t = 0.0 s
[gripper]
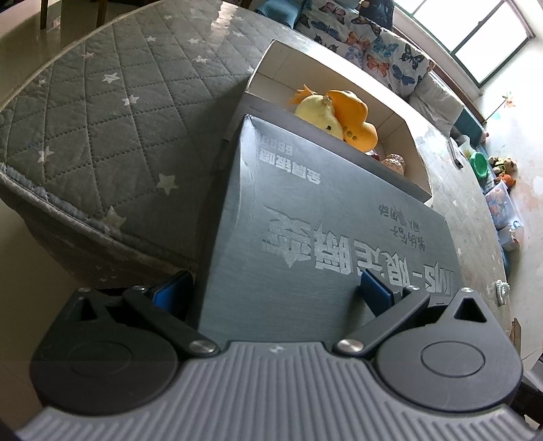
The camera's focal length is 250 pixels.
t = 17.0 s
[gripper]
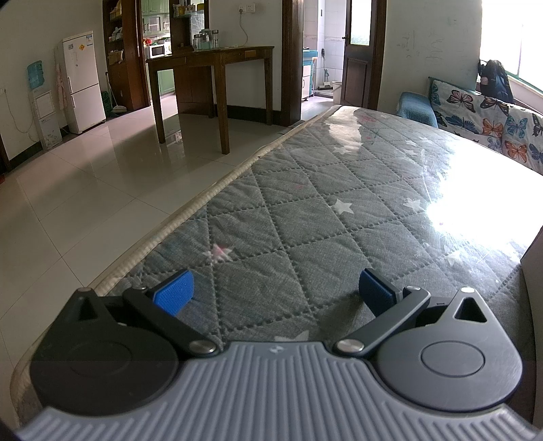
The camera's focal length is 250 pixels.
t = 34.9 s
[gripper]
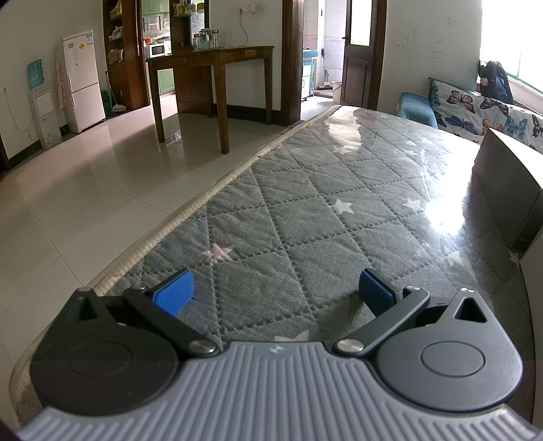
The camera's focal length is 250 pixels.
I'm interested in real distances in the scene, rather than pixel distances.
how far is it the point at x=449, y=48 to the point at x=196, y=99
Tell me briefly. Somewhere around 279 centimeters.
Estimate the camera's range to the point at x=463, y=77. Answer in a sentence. I'd say 142 centimeters.
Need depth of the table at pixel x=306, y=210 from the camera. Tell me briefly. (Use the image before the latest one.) About 22 centimeters.
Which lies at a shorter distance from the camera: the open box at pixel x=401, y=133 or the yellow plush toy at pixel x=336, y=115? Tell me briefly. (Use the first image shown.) The yellow plush toy, it seems.
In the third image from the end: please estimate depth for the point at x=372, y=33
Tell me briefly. Depth: 149 centimeters.
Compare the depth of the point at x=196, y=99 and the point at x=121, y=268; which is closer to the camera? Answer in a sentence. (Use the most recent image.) The closer one is the point at x=121, y=268.
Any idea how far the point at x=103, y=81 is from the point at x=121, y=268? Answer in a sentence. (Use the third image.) I'd say 472 centimeters.
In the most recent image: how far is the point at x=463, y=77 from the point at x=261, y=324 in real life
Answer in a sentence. It comes to 237 centimeters.
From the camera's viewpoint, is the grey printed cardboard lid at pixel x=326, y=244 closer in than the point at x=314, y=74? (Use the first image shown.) yes
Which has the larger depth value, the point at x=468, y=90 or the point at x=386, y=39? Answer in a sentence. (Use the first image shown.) That would be the point at x=468, y=90.
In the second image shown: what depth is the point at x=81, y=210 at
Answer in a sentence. The point at x=81, y=210 sits about 140 centimeters away.
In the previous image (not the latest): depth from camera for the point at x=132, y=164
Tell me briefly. Depth: 192 centimeters.
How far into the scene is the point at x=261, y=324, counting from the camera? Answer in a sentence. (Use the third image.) The camera is 14 centimeters from the point at x=261, y=324.
